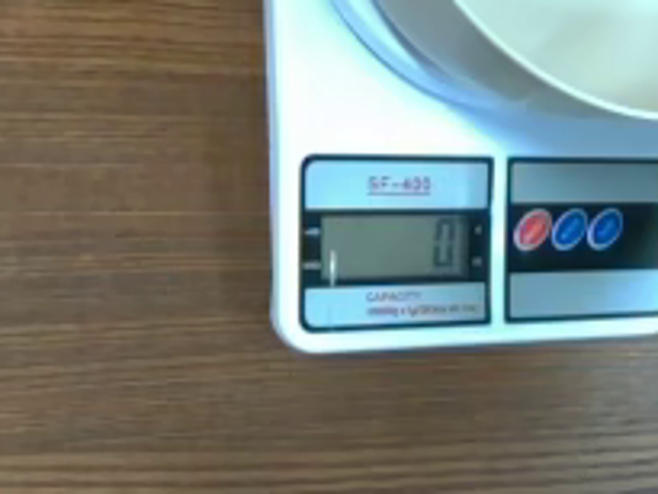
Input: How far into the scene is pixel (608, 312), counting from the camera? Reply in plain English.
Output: It's roughly 367 millimetres from the lens.
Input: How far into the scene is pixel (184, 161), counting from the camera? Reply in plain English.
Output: It's roughly 331 millimetres from the lens.
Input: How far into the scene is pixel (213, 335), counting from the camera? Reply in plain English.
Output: It's roughly 332 millimetres from the lens.
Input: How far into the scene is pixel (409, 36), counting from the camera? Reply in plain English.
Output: It's roughly 295 millimetres from the lens.
